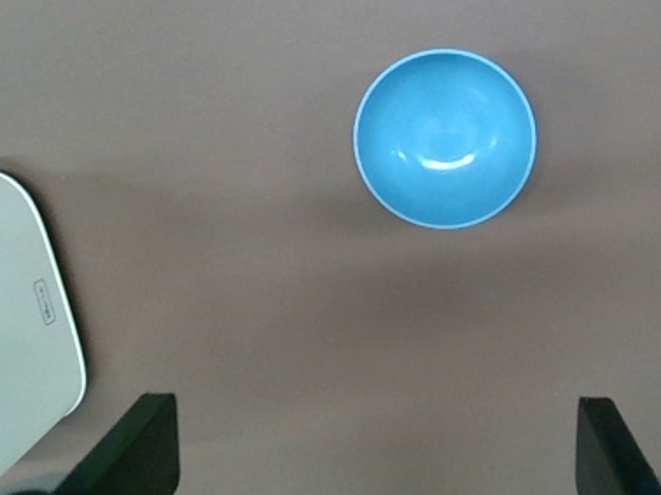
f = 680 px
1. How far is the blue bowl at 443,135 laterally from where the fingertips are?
Right 25 millimetres
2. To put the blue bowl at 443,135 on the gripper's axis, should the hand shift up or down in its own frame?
Up
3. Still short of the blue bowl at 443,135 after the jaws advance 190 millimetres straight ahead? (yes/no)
Yes
